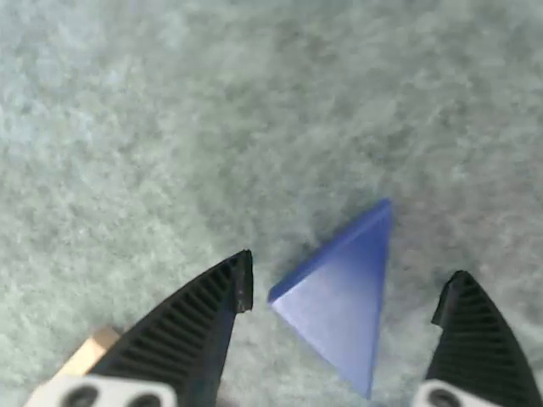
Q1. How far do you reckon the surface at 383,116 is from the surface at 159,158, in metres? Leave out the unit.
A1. 0.074

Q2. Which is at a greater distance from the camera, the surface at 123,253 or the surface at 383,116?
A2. surface at 123,253

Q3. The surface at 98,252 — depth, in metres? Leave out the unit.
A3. 0.140

